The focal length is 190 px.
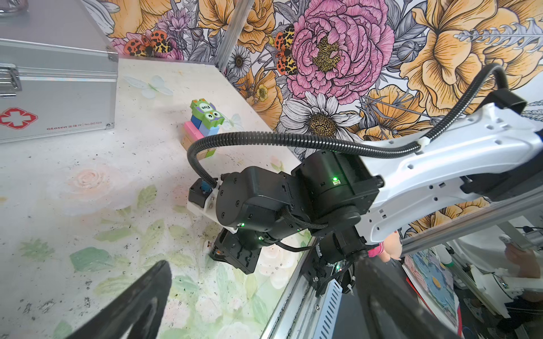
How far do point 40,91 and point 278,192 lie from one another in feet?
1.20

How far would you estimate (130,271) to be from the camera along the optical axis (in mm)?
285

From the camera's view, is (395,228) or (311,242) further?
(311,242)

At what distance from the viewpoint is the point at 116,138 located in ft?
1.29

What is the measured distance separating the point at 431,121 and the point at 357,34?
1.068 ft

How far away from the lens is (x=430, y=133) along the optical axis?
0.23 meters

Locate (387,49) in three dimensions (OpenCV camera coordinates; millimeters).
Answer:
(359, -310, 557)

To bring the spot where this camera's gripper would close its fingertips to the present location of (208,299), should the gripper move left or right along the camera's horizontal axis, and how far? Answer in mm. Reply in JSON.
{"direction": "left", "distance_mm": 94}

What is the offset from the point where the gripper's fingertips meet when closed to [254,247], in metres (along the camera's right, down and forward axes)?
(-0.015, 0.068, 0.195)

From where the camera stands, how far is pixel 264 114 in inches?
33.66

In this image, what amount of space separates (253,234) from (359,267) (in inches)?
7.69

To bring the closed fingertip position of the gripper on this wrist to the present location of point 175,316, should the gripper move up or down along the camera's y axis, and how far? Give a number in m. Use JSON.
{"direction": "down", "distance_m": 0.163}

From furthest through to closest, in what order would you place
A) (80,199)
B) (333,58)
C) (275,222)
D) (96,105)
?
(333,58)
(96,105)
(80,199)
(275,222)

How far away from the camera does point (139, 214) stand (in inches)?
13.19

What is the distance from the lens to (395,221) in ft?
1.20

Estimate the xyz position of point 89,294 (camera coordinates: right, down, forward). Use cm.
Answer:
(-22.9, 16.2, 25.0)

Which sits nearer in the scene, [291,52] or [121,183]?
[121,183]

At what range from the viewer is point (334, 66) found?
25.44 inches

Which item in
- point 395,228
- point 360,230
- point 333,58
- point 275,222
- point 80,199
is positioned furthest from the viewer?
point 333,58

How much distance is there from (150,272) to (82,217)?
1.022 ft

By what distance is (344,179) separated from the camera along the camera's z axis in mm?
208

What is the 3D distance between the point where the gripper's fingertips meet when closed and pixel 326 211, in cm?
12.9

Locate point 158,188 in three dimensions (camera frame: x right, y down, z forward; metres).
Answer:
(-0.212, 0.048, 0.380)

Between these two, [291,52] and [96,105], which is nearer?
[96,105]

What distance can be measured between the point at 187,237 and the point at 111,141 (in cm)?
23.8

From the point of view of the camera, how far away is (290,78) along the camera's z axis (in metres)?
0.74

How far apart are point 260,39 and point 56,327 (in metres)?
0.86
